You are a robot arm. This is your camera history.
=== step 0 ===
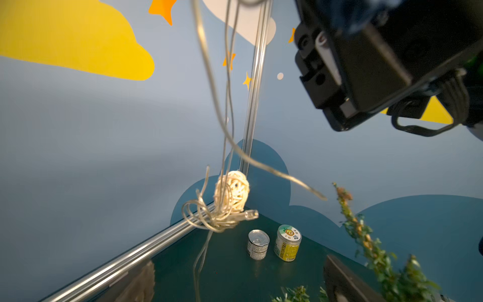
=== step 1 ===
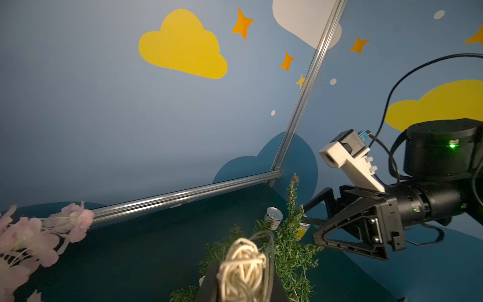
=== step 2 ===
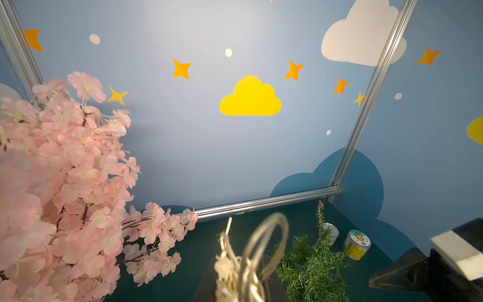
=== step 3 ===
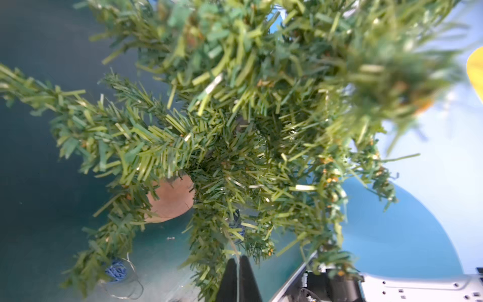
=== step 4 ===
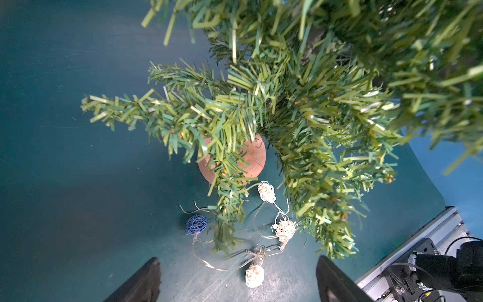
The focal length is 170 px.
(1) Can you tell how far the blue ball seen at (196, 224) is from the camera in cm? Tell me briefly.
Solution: Roughly 23.8 centimeters.
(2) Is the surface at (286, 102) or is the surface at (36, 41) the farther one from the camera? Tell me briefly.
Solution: That would be the surface at (36, 41).
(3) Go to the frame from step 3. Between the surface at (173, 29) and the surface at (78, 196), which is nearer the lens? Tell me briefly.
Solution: That's the surface at (173, 29).
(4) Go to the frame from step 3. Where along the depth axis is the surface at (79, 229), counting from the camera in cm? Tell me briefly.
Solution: Estimated at 21.0 centimeters.
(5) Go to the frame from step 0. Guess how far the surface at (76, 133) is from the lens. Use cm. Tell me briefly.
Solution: Roughly 30.6 centimeters from the viewpoint.
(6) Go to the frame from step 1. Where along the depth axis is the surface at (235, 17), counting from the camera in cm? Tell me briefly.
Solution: 47.9 centimeters or so.
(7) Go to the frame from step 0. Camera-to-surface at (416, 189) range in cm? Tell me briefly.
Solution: 52.3 centimeters or so.
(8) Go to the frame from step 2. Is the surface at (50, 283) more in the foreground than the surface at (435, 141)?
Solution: Yep.
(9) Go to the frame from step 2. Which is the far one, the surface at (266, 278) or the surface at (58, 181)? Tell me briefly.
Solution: The surface at (58, 181) is farther.
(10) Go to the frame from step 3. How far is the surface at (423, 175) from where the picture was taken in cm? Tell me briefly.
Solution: 52.1 centimeters from the camera.
